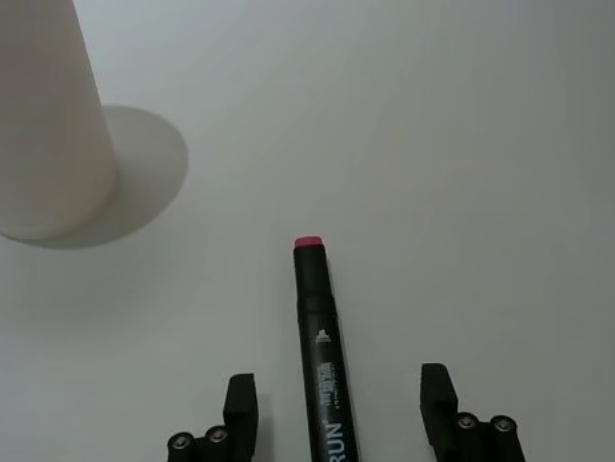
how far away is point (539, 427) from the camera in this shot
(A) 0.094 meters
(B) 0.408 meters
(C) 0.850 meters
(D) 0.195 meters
D
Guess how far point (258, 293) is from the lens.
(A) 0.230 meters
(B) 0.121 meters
A
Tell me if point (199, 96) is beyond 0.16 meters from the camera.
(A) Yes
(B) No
A
